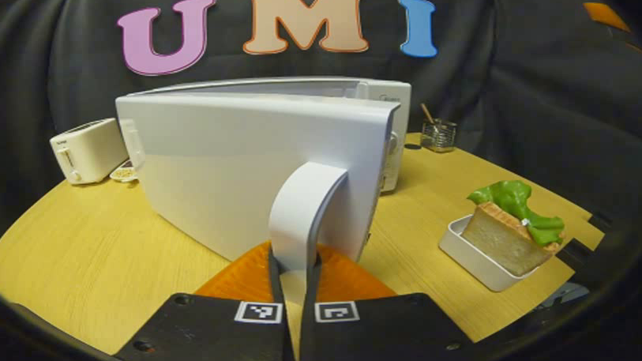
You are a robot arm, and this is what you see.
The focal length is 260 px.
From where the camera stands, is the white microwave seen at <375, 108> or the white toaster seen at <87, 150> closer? white microwave
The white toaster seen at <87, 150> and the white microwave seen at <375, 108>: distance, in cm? 59.5
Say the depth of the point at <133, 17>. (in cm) 39.5
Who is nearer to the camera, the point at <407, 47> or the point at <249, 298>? point at <249, 298>
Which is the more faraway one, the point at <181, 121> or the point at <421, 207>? point at <421, 207>
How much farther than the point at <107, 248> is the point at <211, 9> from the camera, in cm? 20.5
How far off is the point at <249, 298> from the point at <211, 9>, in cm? 70.9
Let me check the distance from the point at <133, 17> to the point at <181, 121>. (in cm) 63.4
